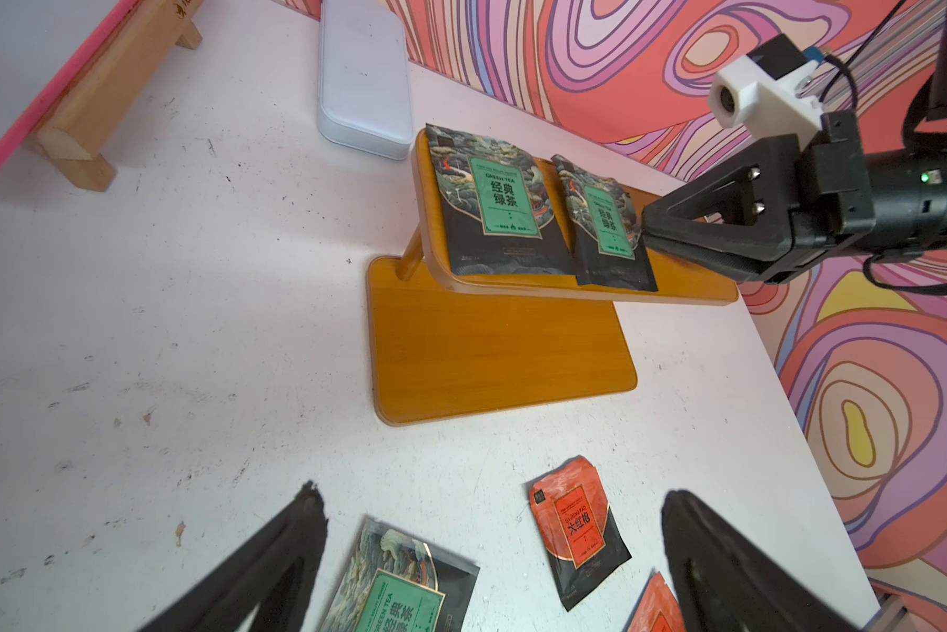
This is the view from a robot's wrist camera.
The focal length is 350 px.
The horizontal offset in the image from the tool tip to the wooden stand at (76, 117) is 0.227m left.
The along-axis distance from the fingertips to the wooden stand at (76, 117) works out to 0.153m.
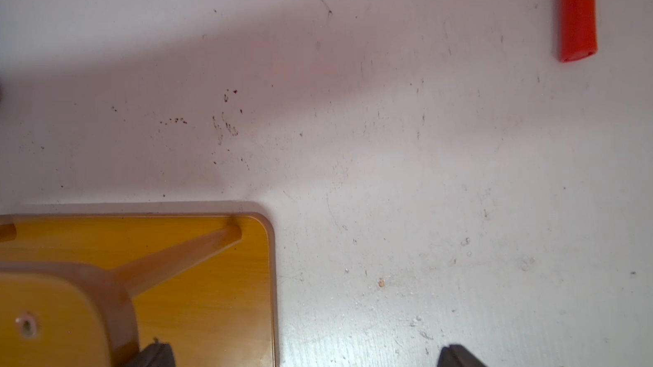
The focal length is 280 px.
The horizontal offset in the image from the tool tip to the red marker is 0.153m right.
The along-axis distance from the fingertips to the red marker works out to 0.123m.
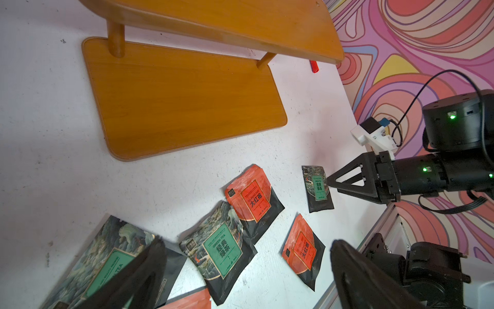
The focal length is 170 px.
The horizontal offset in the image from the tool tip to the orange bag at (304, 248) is 0.097m right.
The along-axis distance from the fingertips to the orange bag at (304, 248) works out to 0.132m.
